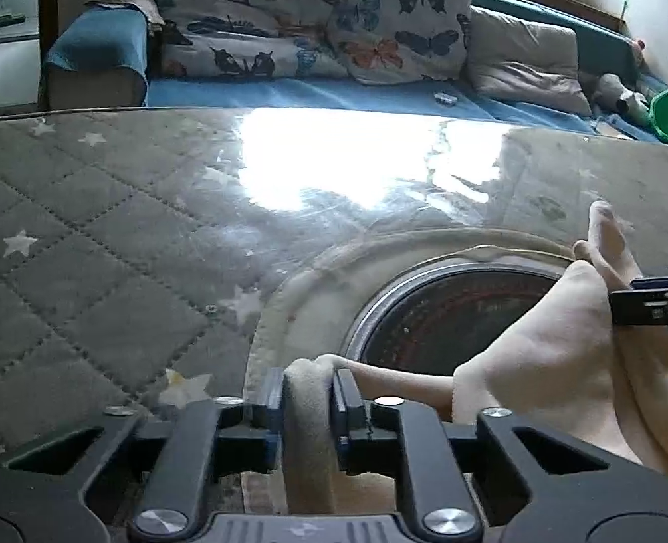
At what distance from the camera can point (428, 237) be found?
1.021ft

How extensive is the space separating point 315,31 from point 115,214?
1.464 meters

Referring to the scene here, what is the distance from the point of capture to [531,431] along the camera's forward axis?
0.306ft

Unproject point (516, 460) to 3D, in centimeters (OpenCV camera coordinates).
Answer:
(3.3, 3.4, 8.1)

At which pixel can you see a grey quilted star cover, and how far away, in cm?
(38, 258), 23.4 cm

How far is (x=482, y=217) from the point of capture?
0.343 m

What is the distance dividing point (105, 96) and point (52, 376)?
94.5cm

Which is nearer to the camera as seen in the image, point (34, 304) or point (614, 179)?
point (34, 304)

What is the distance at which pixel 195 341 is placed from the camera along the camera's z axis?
215 millimetres

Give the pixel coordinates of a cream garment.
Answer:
(556,358)

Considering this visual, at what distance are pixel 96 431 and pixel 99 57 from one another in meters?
1.066

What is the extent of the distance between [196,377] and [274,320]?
0.164ft

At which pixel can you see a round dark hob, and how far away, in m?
[450,318], 0.260 m

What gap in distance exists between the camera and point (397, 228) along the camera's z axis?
31.2 cm

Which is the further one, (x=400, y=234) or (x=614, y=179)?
(x=614, y=179)

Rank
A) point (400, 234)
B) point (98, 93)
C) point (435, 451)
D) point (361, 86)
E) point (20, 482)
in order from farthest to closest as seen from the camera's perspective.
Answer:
point (361, 86) > point (98, 93) > point (400, 234) > point (435, 451) > point (20, 482)

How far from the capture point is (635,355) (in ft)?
0.761

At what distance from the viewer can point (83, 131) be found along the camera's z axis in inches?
13.71

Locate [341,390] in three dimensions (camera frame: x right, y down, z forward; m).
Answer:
(0.002, 0.033, 0.134)

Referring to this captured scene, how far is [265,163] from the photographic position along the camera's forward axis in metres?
0.349
